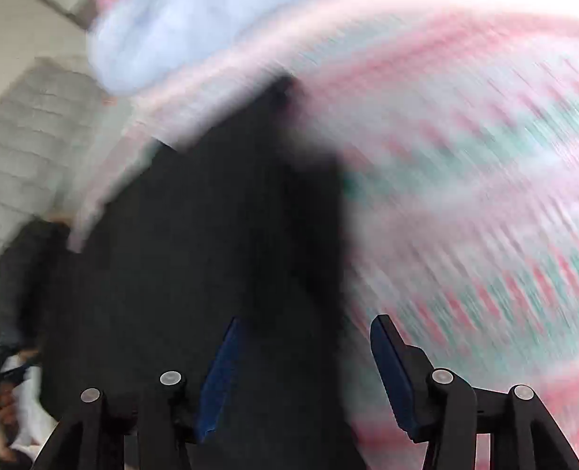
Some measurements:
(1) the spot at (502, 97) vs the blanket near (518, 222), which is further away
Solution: The spot at (502, 97) is the more distant one.
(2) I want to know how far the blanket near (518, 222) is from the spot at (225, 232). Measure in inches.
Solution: My estimate is 8.4in.
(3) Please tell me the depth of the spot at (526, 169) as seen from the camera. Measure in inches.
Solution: Approximately 5.4in.
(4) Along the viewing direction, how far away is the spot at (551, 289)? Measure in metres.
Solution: Approximately 0.112m.
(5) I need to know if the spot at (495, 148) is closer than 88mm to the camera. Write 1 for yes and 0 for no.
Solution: 0
